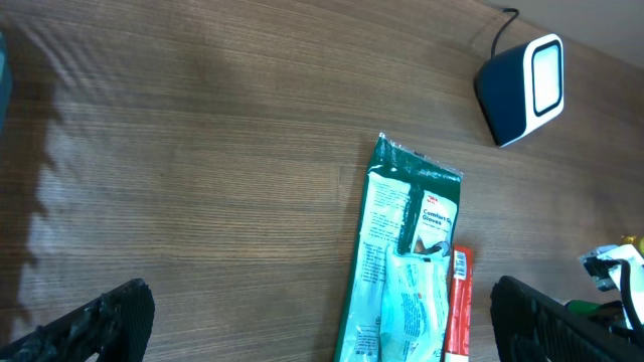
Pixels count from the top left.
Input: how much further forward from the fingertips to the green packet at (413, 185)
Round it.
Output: About 10 in
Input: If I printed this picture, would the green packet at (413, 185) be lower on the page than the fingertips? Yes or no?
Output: No
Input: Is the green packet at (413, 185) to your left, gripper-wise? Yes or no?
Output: No
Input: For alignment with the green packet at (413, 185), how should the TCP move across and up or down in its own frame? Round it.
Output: 4 in right, 4 in down
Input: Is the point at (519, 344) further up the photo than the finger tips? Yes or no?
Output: No
